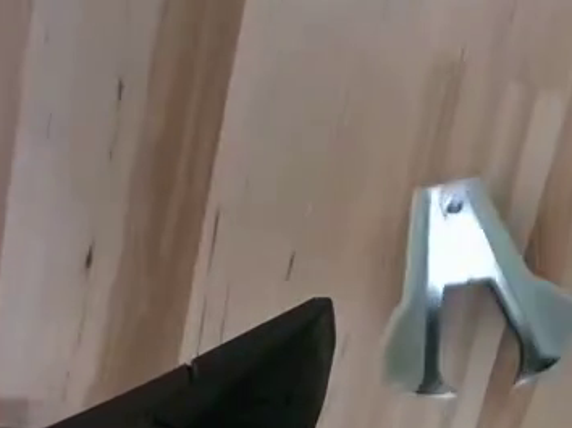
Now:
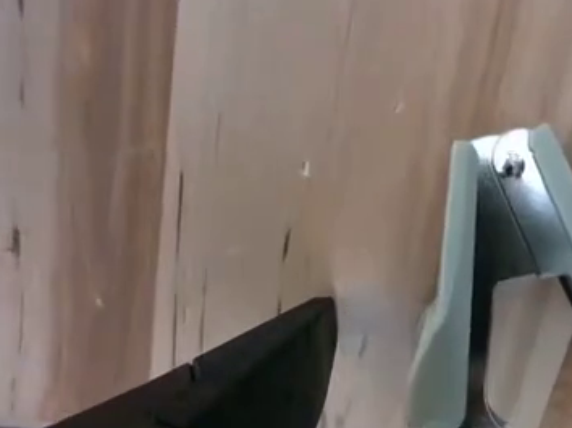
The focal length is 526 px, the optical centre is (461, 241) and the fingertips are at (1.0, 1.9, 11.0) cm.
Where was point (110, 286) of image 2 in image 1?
[155, 298]
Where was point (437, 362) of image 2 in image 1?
[402, 338]
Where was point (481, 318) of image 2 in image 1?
[434, 312]
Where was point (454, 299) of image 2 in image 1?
[414, 295]
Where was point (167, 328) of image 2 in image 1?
[195, 331]
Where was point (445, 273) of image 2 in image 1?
[407, 281]
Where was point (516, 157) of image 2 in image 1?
[457, 199]
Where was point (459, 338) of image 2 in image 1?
[418, 324]
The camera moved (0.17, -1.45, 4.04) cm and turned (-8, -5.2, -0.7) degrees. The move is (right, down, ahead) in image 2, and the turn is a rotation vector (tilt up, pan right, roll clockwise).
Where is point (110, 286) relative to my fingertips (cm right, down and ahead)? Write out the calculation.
In image 1: (155, 298)
Lens distortion: small
Without the rotation = (155, 298) rotated by (8, 5.2, 0.7) degrees = (217, 220)
Shift in x = 217 − 110 = 107 px
Pixels from centre = 217 − 461 = -244 px
Depth = (focal length × move right − pixels from centre × move ahead) ÷ shift = (526 × 0.17 − (-244) × 4.04) ÷ 107 = (89.42 − (-985.76)) ÷ 107 = 1075.18 ÷ 107 = 10.0 cm
Right of the camera = (x − centre x) × depth ÷ focal length = (110 − 461) × 10.0 ÷ 526 = -6.7 cm
Down from the camera = (y − centre y) × depth ÷ focal length = (286 − 241) × 10.0 ÷ 526 = 0.9 cm
Offset = (right, down, depth) − fingertips = (-6.7, 0.9, 10.0) − (1.0, 1.9, 11.0) = (-7.7, -1.0, -1.0) cm
Is that point where the fingertips would close? no
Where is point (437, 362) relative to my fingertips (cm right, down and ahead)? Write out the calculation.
In image 1: (402, 338)
Lens distortion: small
Without the rotation = (402, 338) rotated by (8, 5.2, 0.7) degrees = (450, 263)
Shift in y = 263 − 362 = -99 px
Pixels from centre = 263 − 241 = 22 px
Depth = (focal length × move down − pixels from centre × move ahead) ÷ shift = (526 × (-1.45) − 22 × 4.04) ÷ (-99) = (-762.7 − 88.88) ÷ (-99) = -851.58 ÷ (-99) = 8.6 cm
Right of the camera = (x − centre x) × depth ÷ focal length = (437 − 461) × 8.6 ÷ 526 = -0.4 cm
Down from the camera = (y − centre y) × depth ÷ focal length = (362 − 241) × 8.6 ÷ 526 = 2.0 cm
Offset = (right, down, depth) − fingertips = (-0.4, 2.0, 8.6) − (1.0, 1.9, 11.0) = (-1.4, 0.1, -2.4) cm
Is that point where the fingertips would close? yes
